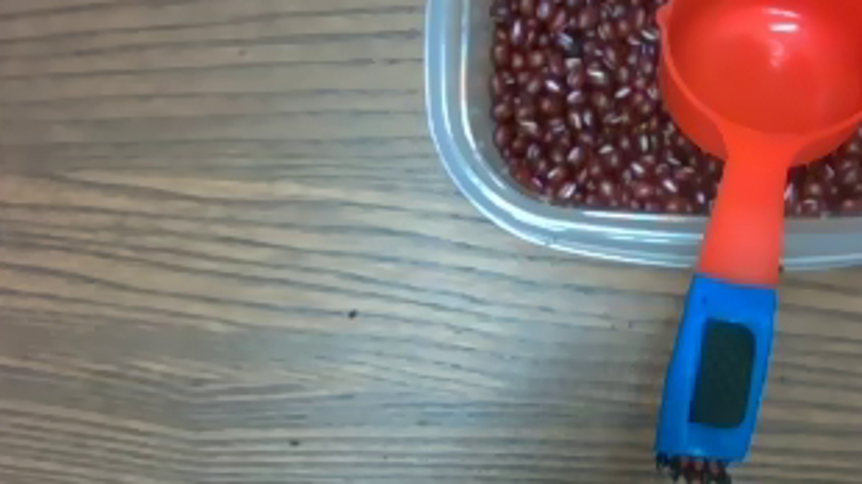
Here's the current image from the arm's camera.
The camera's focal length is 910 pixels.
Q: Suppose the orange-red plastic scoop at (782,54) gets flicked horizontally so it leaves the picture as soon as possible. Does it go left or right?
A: right
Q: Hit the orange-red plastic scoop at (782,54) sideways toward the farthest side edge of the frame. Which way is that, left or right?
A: left
